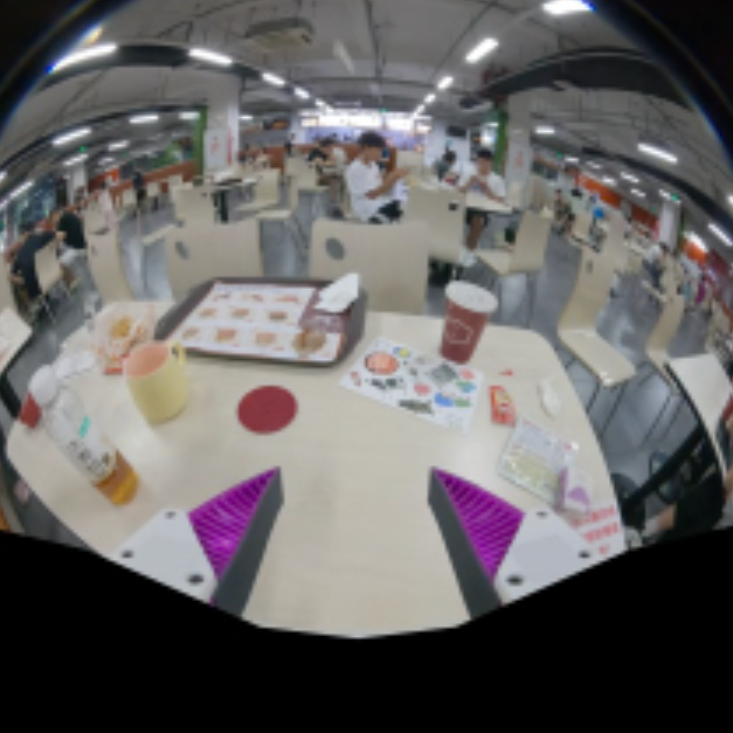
**Question:** Compare the depth of the patterned placemat at (254, 317) and the round cream table at (334, 461); which is closer to the camera? Reply in plain English.
**Answer:** The closer one is the round cream table.

**Question:** depth check: the small red round coaster at (268, 412) beyond the surface at (327, 492)?
**Answer:** Yes

**Question:** is the surface at (345, 226) nearer to camera compared to the dark red cup at (468, 324)
**Answer:** No

**Question:** Can you tell me whether the surface at (454, 513) or the surface at (334, 478) is closer to the camera? Reply in plain English.
**Answer:** The closer one is the surface at (454, 513).

**Question:** Find the depth of the surface at (482, 278). Reply in plain English.
**Answer:** Its depth is about 277.7 cm.

**Question:** what is distance of the surface at (138, 415) to the camera
Reply in plain English.
**Answer:** Around 39.0 cm.

